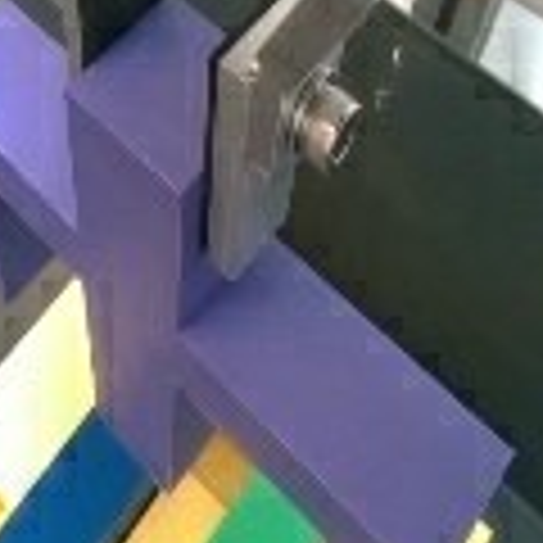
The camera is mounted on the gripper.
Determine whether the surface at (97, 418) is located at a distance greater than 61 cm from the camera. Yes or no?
No.

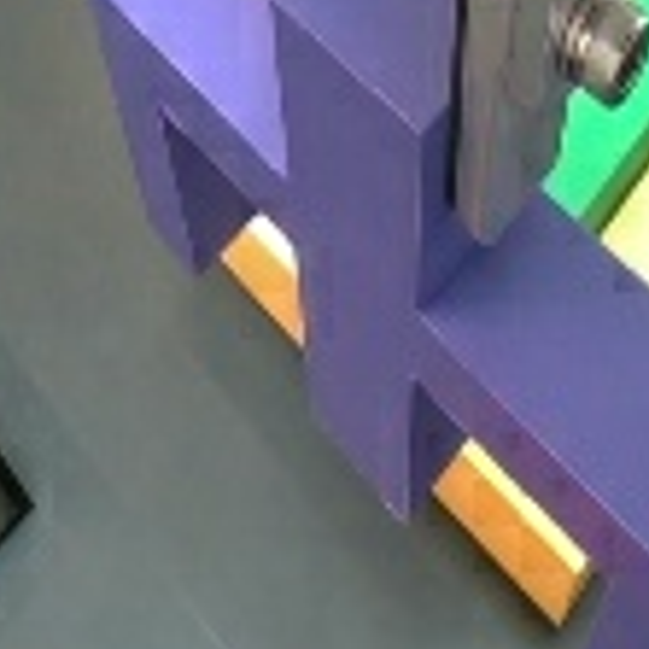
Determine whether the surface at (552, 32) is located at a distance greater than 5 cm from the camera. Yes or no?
Yes.

